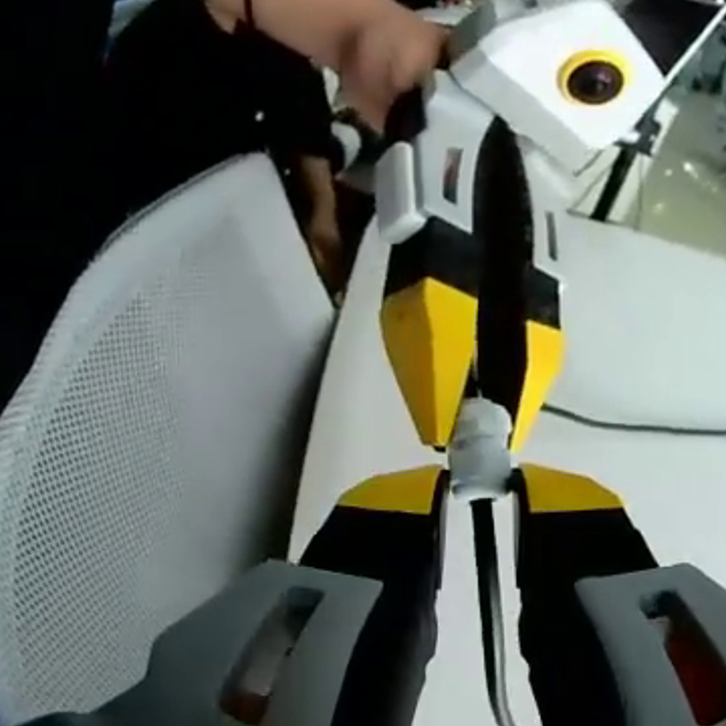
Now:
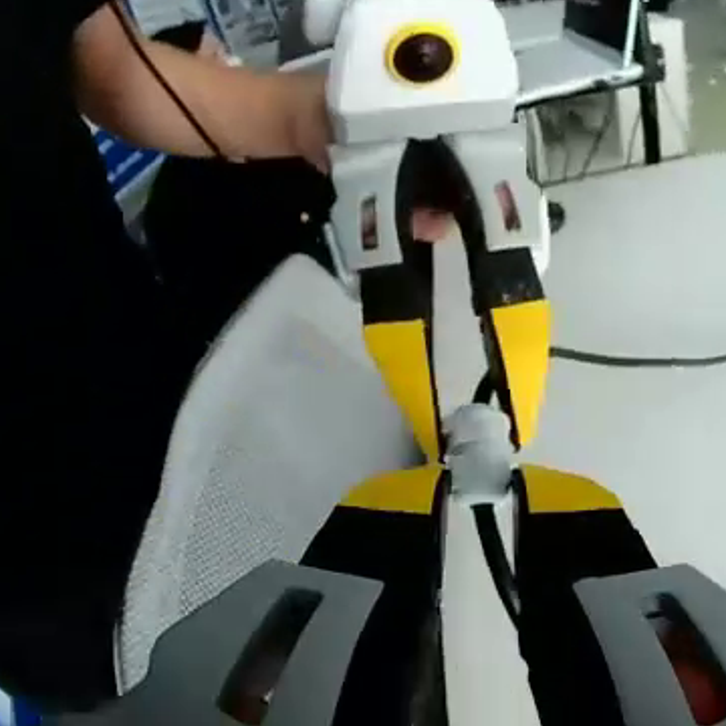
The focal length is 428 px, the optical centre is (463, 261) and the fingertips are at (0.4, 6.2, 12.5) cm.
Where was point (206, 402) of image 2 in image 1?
[117, 270]
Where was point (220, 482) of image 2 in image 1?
[101, 361]
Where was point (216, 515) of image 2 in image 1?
[87, 395]
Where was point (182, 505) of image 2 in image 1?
[57, 375]
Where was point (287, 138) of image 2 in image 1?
[338, 43]
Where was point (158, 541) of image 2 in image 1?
[23, 411]
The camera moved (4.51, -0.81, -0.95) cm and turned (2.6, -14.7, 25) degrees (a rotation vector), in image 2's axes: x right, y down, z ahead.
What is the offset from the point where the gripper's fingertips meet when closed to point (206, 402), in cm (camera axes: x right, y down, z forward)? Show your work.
Same point in image 1: (117, 270)
Lens distortion: too large to triangulate
Depth by eye ≈ 22.9 cm
Right of the camera ≈ -16.6 cm
Down from the camera ≈ 9.1 cm
Offset = (right, down, depth) − fingertips = (-16.6, 9.1, 22.9) − (0.4, 6.2, 12.5) = (-17.0, 2.9, 10.4) cm
Between the fingers? no
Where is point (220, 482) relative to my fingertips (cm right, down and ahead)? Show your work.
Same point in image 1: (101, 361)
Lens distortion: too large to triangulate
Depth by eye ≈ 21.1 cm
Right of the camera ≈ -15.3 cm
Down from the camera ≈ 13.9 cm
Offset = (right, down, depth) − fingertips = (-15.3, 13.9, 21.1) − (0.4, 6.2, 12.5) = (-15.7, 7.7, 8.6) cm
Between the fingers? no
